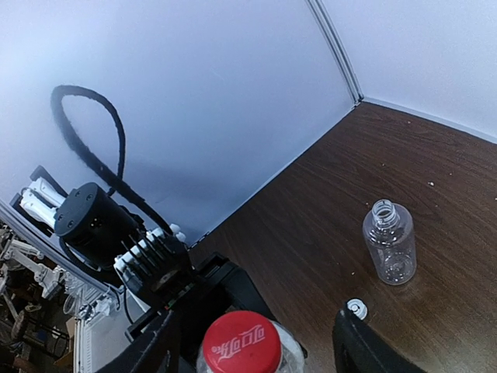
Question: Suppose the plain bottle located at (390, 243) and the red cap located at (241, 343) swapped positions. From the camera's view, which side of the plain bottle located at (390, 243) would the red cap located at (241, 343) sit on, left or right?
Answer: Right

Question: Viewing this photo the right way up, on which side of the red cap located at (241, 343) does the plain bottle located at (390, 243) appear: right or left?
Answer: Right

Question: If the only one of the red cap located at (241, 343) and the plain bottle located at (390, 243) left unmoved is the one nearest the lens, is the red cap located at (241, 343) left unmoved?
Answer: Yes

